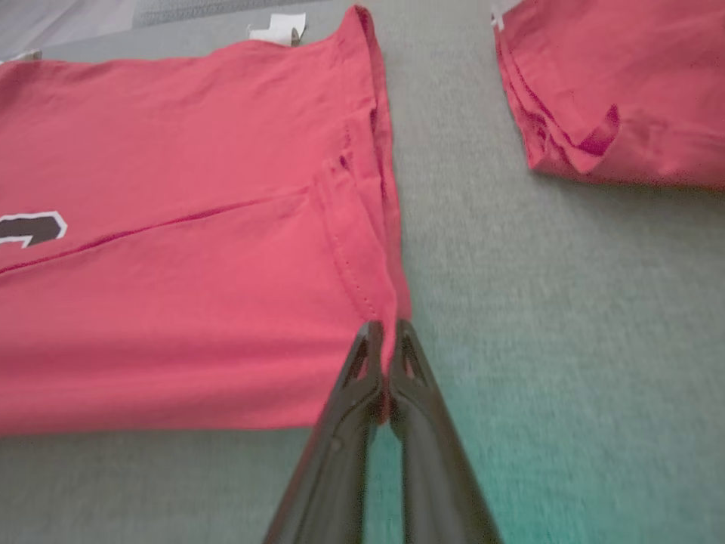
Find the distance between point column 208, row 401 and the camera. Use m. Looking through the camera, point column 208, row 401 is about 0.118 meters away.
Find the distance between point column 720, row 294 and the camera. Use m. Looking through the camera, point column 720, row 294 is about 0.125 meters away.
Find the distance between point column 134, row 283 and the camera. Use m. Looking through the camera, point column 134, row 283 is about 0.148 meters away.
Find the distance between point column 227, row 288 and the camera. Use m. Looking through the camera, point column 227, row 288 is about 0.142 meters away.
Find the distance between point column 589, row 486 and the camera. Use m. Looking through the camera, point column 589, row 486 is about 0.099 meters away.
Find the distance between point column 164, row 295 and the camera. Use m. Looking through the camera, point column 164, row 295 is about 0.143 meters away.
